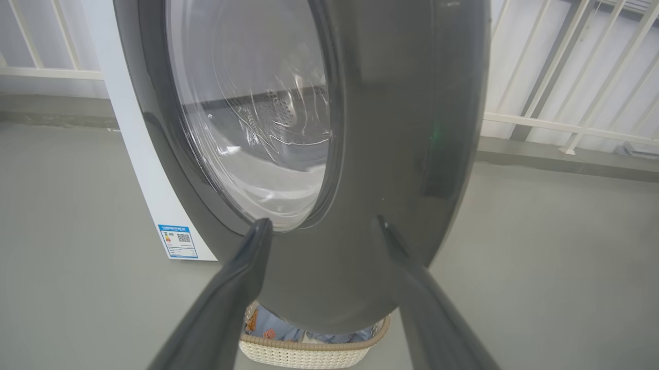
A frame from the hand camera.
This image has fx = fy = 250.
What depth does the camera see the point at (561, 66) at? Answer in inches. Just the number. -> 42.7
In this image, is the point at (501, 109) over 30 inches away from the camera? True or false? -> True
Quick one: how much further out is the point at (507, 190) than the point at (89, 330)? Answer in inches. Just the number. -> 24.8
